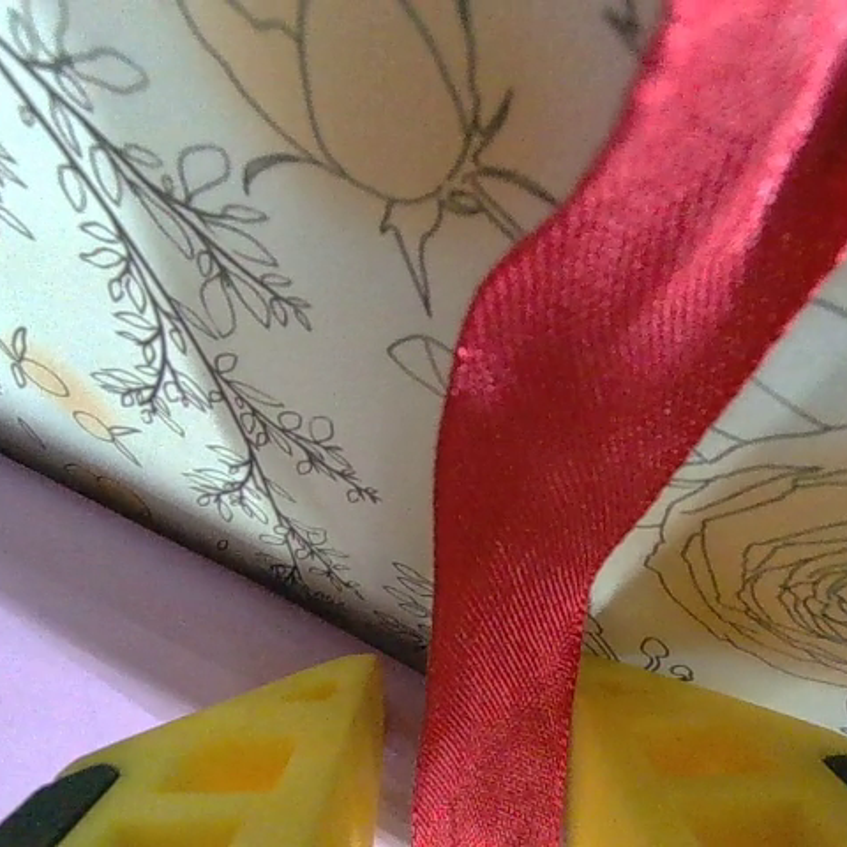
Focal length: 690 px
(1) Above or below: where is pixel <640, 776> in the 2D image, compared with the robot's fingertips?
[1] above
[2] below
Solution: 2
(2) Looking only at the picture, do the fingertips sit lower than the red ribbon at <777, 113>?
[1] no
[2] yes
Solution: 2
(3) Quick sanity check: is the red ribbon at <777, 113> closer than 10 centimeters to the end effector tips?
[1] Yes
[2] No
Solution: 1
